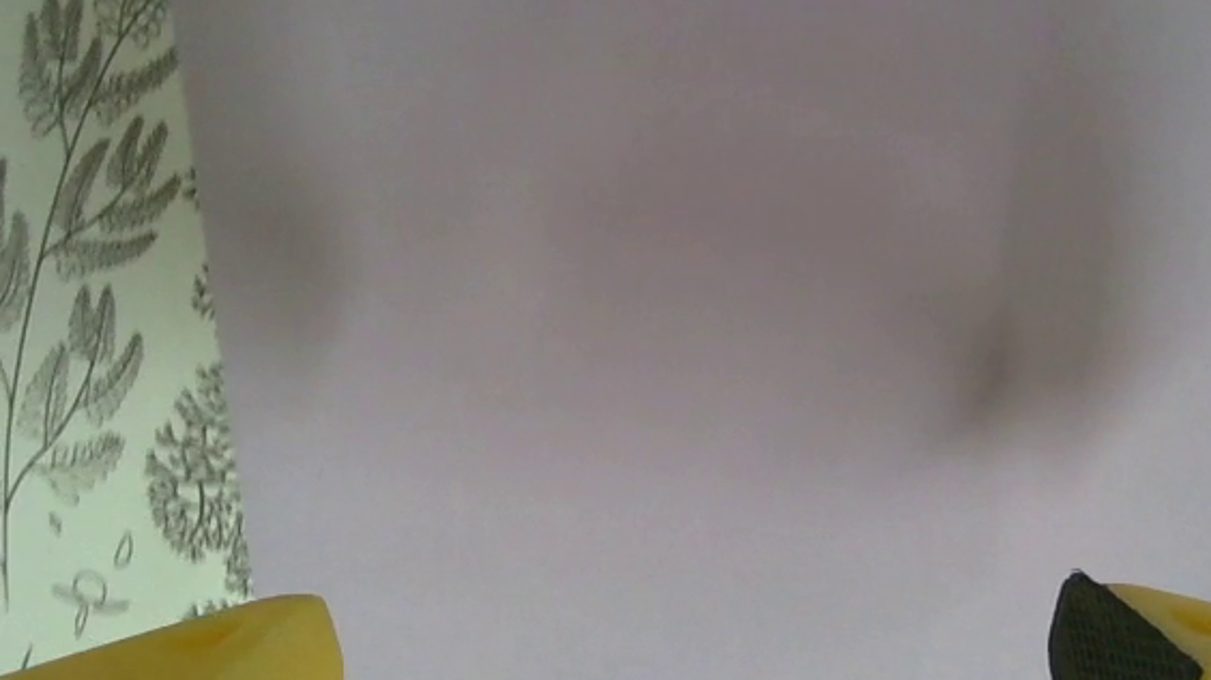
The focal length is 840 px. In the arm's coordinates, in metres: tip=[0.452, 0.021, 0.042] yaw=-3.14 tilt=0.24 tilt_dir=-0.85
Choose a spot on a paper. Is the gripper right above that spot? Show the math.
Paper: pixel (121, 535)
Where the gripper would land: (731, 508)
Offset right in the picture ≈ -0.098 m
Offset up in the picture ≈ -0.010 m
Picture right, in the arm's axes = (cos(yaw), sin(yaw)) = (cos(-3.14), sin(-3.14)) = (-1.000, -0.002)
Picture up, in the arm's axes = (-sin(yaw), cos(yaw)) = (0.002, -1.000)
Move = offset right × picture right + offset up × picture up = -0.098 × (-1.000, -0.002) + (-0.010) × (0.002, -1.000) = (0.098, 0.010) m
Target = tip + move = (0.452, 0.021) + (0.098, 0.010) = (0.550, 0.031) m
Distance to move = √(0.098² + 0.010²) = 0.099 m
Lined up (within 0.02 m)? 0.099 ≥ 0.02, so no
